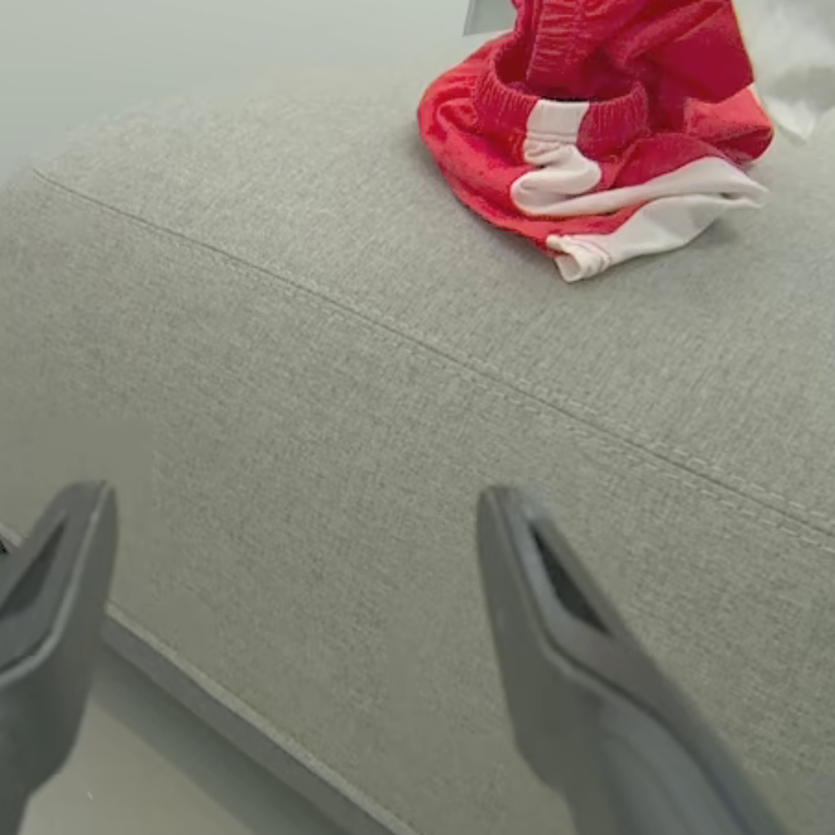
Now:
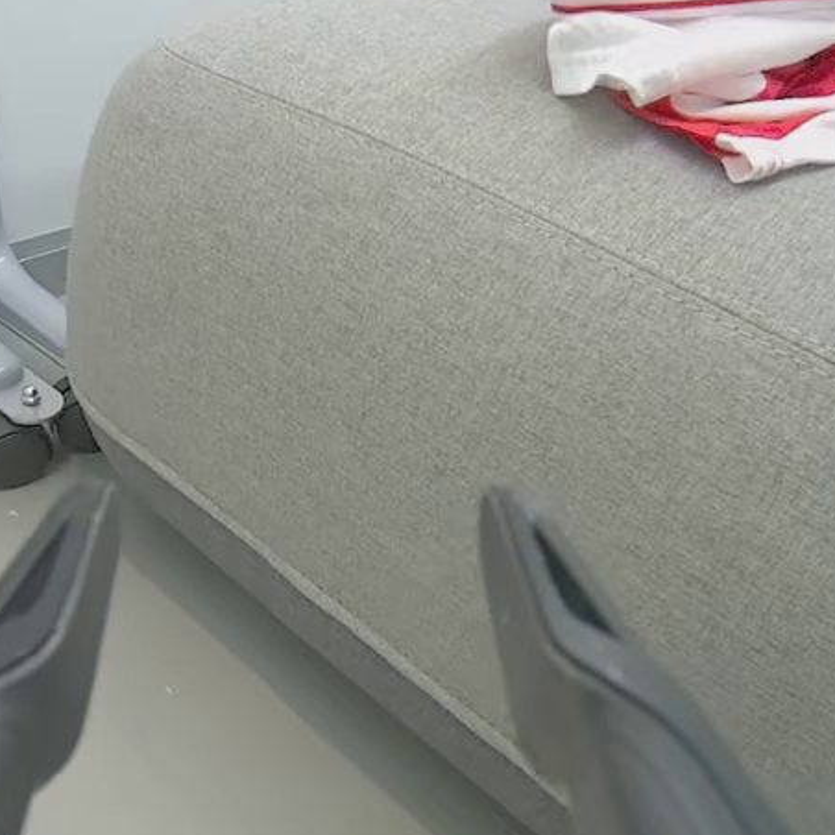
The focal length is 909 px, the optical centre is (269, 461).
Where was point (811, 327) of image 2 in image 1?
[642, 424]
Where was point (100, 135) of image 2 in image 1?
out of view
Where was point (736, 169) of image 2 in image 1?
[568, 268]
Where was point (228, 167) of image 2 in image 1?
[95, 287]
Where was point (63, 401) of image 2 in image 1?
out of view
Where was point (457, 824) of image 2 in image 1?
out of view
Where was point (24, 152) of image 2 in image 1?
out of view
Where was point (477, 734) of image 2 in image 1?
[386, 825]
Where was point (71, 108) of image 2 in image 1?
out of view
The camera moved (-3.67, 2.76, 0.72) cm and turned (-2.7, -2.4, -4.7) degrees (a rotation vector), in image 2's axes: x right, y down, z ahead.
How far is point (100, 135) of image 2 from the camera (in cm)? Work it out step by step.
In image 1: out of view, so can't triangulate
Estimated depth: about 47.8 cm
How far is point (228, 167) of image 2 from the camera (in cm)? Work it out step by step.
In image 1: (95, 287)
Lens distortion: small
With the camera's turn undone = (95, 287) rotated by (2.7, 2.4, 4.7) degrees = (149, 231)
Disparity in x = 149 - 228 = -79 px
Pixels from centre = 149 - 269 = -120 px
Depth = (focal length * move right - pixels from centre * move ahead) / disparity = (909 * (-3.67) - (-120) * 0.72) / (-79) = (-3336.03 - (-86.4)) / (-79) = -3249.63 / (-79) = 41.1 cm
